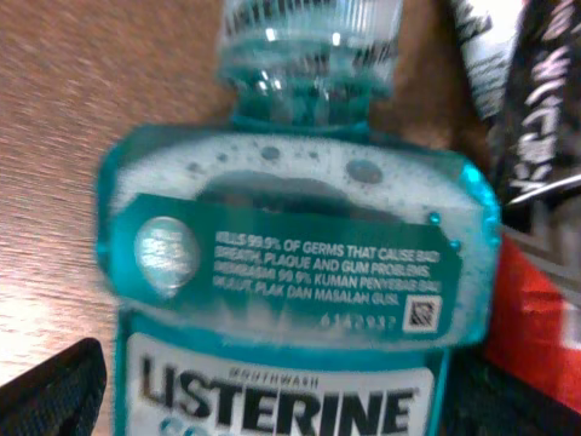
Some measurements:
what depth is the spot at (134, 367) at
(Unit: inches) Just the number.
Answer:
2.7
what depth is the spot at (306, 114) at
(Unit: inches) Just the number.
Answer:
2.6
what depth is the spot at (16, 383) at
(Unit: inches) Just the number.
Answer:
2.6
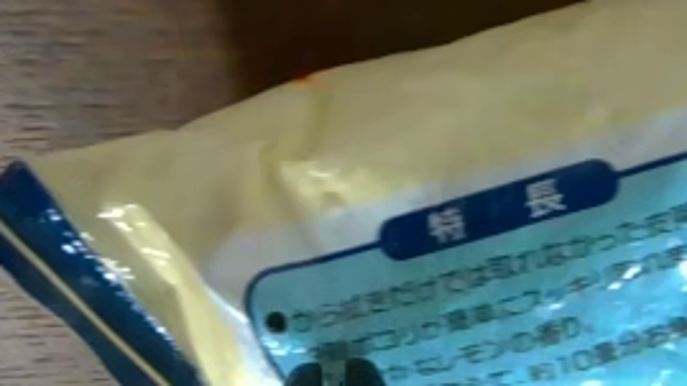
what depth is the spot at (289, 274) at
(Unit: inches) Just the number.
Answer:
3.6
what depth is the spot at (545, 190) at
(Unit: inches) Just the number.
Answer:
3.4
what depth is the spot at (611, 236) at
(Unit: inches) Just the number.
Answer:
3.5
